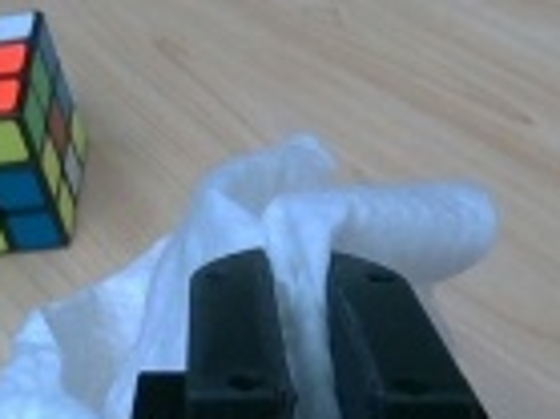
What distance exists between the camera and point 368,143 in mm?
310

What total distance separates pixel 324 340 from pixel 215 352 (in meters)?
0.02

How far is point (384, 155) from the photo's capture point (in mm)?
305

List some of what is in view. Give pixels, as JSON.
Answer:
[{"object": "crumpled white wipe", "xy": [58, 392]}]

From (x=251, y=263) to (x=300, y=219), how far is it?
0.01 metres

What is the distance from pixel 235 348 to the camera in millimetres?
84

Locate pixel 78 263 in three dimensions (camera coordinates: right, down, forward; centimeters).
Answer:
(-6.6, 1.8, 28.2)

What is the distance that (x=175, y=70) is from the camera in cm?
35.4

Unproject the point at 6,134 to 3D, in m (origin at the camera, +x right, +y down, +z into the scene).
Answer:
(-0.080, -0.022, 0.253)

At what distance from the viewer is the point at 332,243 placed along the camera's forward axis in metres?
0.12

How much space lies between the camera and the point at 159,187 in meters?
0.30

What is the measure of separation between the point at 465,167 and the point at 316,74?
7.5 centimetres

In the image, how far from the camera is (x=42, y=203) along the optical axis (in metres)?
0.27

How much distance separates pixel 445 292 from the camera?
0.854 ft
